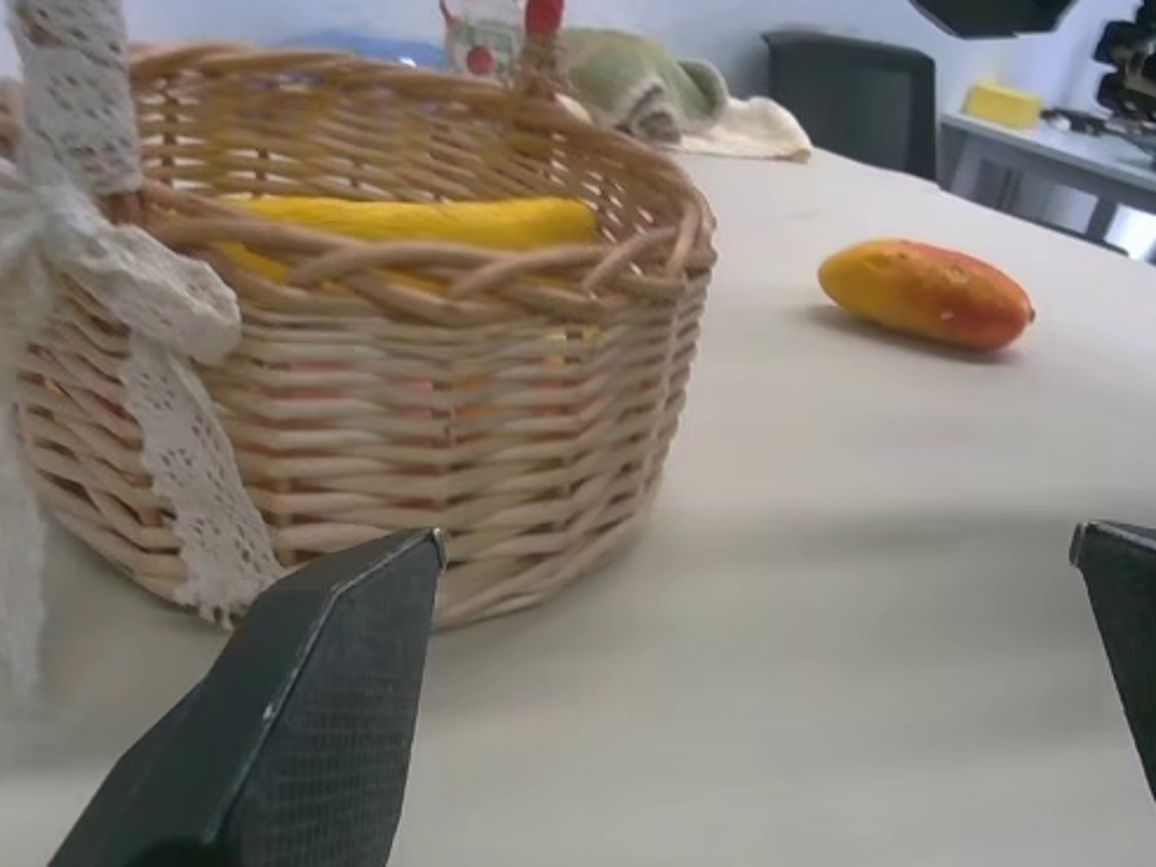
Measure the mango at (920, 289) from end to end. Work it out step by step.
True span ≈ 11.0 cm
Edges: (823, 262), (1030, 321)
Span in pixels = √((1030 - 823)² + (321 - 262)²) = 215 px
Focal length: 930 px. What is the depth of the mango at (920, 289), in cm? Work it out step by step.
Distance from the camera = focal length · true span / span in pixels = 930 · 11.0 / 215 = 47.6 cm
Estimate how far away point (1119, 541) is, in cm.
9.4
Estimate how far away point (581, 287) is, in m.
0.19
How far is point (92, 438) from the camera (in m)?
0.19
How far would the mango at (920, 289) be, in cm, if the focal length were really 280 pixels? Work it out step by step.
Distance from the camera = focal length · true span / span in pixels = 280 · 11.0 / 215 = 14.3 cm
